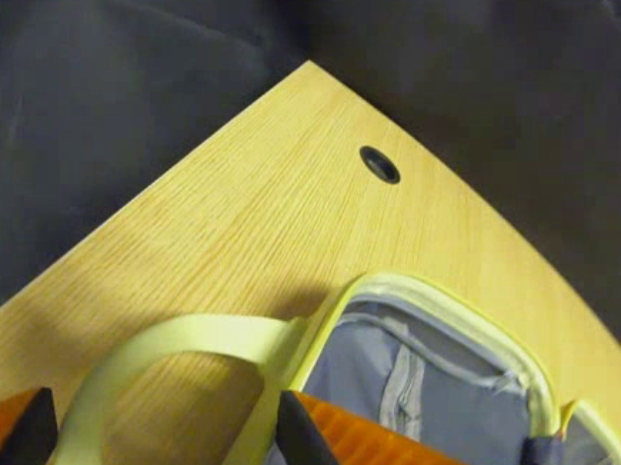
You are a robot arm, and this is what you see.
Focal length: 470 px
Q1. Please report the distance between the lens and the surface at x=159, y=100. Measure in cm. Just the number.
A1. 58.2

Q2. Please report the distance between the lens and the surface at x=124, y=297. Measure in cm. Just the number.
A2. 21.6

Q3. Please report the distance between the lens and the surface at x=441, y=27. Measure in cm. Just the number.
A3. 46.0

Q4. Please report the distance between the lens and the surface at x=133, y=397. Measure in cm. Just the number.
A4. 17.6

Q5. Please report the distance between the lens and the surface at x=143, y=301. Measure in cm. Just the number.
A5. 22.1

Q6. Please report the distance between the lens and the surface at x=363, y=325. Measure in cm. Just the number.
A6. 27.8

